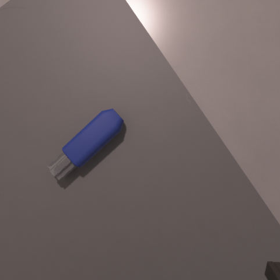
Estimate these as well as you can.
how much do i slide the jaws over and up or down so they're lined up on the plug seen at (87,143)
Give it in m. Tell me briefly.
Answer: Go 0.025 metres to the left and 0.022 metres up.
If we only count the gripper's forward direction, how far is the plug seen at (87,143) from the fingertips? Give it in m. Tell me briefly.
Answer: Approx. 0.078 metres.
